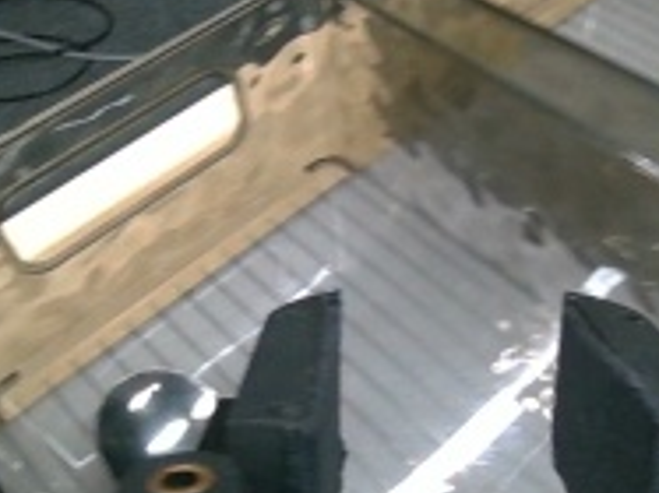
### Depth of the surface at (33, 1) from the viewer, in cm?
157.6cm

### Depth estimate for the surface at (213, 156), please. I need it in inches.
10.0in

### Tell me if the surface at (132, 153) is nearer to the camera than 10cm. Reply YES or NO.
NO

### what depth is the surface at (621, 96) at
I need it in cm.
19.2cm

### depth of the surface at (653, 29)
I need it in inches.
12.7in

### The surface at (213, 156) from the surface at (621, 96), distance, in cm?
12.8cm

